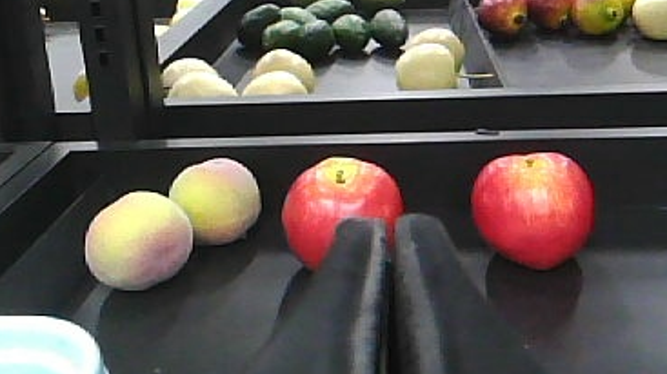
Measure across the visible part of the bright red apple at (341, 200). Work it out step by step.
Physical span ≈ 9.5 cm
Endpoints: (286, 232), (389, 174)
Span in pixels = √((389 - 286)² + (232 - 174)²) = 118 px
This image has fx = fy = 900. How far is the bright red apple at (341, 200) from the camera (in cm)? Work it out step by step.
Distance = focal length · physical span / span in pixels = 900 · 9.5 / 118 = 72.5 cm
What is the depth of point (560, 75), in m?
1.206
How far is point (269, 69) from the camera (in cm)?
108.4
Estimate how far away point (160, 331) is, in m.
0.673
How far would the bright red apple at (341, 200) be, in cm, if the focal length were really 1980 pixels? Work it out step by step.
Distance = focal length · physical span / span in pixels = 1980 · 9.5 / 118 = 159.4 cm
